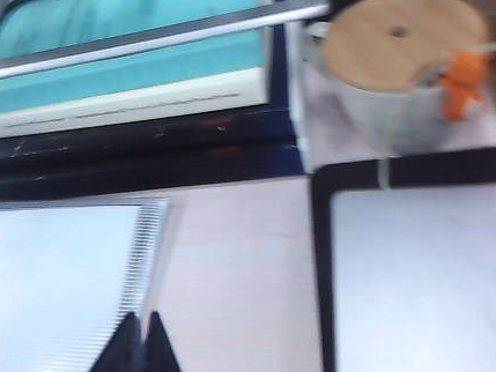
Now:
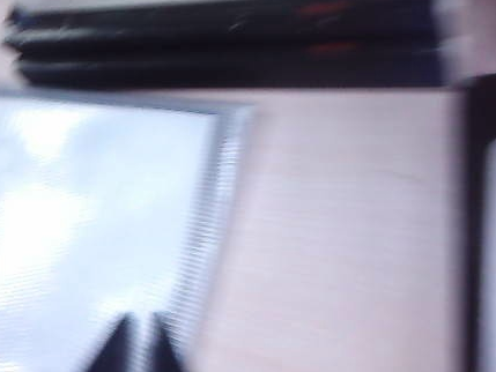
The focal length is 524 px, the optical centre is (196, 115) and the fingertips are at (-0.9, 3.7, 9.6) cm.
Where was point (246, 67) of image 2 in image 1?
[162, 167]
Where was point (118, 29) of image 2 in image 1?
[64, 146]
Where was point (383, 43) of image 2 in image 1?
[259, 144]
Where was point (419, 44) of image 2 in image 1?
[282, 143]
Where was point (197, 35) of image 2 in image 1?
[126, 145]
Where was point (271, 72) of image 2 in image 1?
[180, 170]
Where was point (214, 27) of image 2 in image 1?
[139, 138]
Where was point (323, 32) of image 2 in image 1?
[216, 139]
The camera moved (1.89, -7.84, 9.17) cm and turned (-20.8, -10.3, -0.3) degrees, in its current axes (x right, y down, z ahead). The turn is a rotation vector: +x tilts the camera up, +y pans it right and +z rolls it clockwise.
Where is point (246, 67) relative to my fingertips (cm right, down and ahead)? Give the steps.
In image 1: (162, 167)
Lens distortion: small
With the camera's turn undone = (162, 167) rotated by (20.8, 10.3, 0.3) degrees = (258, -27)
Shift in y = -27 − 67 = -94 px
Pixels from centre = -27 − 115 = -142 px
Depth = (focal length × move down − pixels from centre × move ahead) ÷ shift = (524 × (-7.84) − (-142) × 9.17) ÷ (-94) = (-4108.16 − (-1302.14)) ÷ (-94) = -2806.02 ÷ (-94) = 29.9 cm
Right of the camera = (x − centre x) × depth ÷ focal length = (246 − 196) × 29.9 ÷ 524 = 2.9 cm
Down from the camera = (y − centre y) × depth ÷ focal length = (67 − 115) × 29.9 ÷ 524 = -2.7 cm
Offset = (right, down, depth) − fingertips = (2.9, -2.7, 29.9) − (-0.9, 3.7, 9.6) = (3.8, -6.4, 20.3) cm
Is that point where the fingertips would close? no
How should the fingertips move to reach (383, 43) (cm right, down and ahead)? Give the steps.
In image 1: (259, 144)
Lens distortion: small
With the camera's turn undone = (259, 144) rotated by (20.8, 10.3, 0.3) degrees = (365, -54)
Shift in y = -54 − 43 = -97 px
Pixels from centre = -54 − 115 = -169 px
Depth = (focal length × move down − pixels from centre × move ahead) ÷ shift = (524 × (-7.84) − (-169) × 9.17) ÷ (-97) = (-4108.16 − (-1549.73)) ÷ (-97) = -2558.43 ÷ (-97) = 26.4 cm
Right of the camera = (x − centre x) × depth ÷ focal length = (383 − 196) × 26.4 ÷ 524 = 9.4 cm
Down from the camera = (y − centre y) × depth ÷ focal length = (43 − 115) × 26.4 ÷ 524 = -3.6 cm
Offset = (right, down, depth) − fingertips = (9.4, -3.6, 26.4) − (-0.9, 3.7, 9.6) = (10.3, -7.3, 16.8) cm
Is that point where the fingertips would close? no
